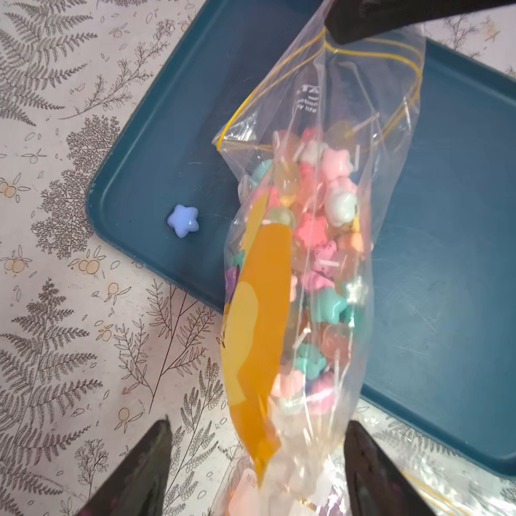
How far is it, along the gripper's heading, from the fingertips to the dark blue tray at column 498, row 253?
The dark blue tray at column 498, row 253: 5.5 in.
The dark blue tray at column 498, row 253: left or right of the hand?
I'm going with right.
